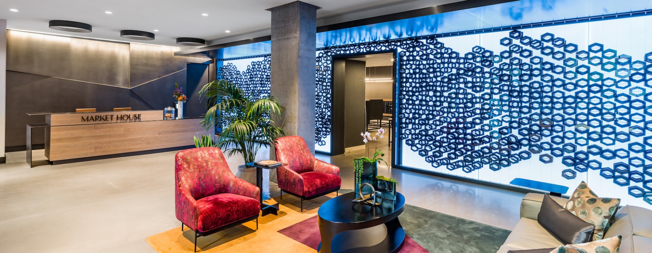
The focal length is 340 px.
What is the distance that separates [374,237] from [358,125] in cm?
592

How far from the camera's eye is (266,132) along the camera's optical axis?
17.3ft

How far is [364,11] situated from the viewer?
6023 millimetres

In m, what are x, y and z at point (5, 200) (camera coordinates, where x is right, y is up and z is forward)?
(-4.36, -1.01, 4.66)

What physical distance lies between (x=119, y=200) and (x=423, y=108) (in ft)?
17.2

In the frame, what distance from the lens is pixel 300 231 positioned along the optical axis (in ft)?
12.4

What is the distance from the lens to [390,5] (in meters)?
5.66

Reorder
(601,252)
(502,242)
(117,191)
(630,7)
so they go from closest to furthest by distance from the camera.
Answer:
(601,252) → (502,242) → (630,7) → (117,191)

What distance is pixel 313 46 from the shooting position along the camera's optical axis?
5746 mm

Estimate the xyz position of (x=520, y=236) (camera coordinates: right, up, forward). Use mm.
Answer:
(1527, -865, 2689)

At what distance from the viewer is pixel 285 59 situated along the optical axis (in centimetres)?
569

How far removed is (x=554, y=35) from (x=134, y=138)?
8.64m

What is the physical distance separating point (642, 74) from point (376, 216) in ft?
13.8

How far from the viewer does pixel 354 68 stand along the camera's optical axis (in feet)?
29.3

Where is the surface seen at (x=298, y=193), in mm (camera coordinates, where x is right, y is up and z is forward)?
(-352, -853, 4352)

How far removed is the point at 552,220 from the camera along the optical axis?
2.71m

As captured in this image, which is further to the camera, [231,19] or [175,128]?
[175,128]

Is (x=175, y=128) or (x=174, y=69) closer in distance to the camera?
(x=175, y=128)

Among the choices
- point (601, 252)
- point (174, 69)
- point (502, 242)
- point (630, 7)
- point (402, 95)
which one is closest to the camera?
point (601, 252)

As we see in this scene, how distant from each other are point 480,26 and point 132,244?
5.64 meters

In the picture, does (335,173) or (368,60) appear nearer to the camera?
(335,173)

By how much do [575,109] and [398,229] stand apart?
3.42 metres

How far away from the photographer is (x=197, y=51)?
980 centimetres
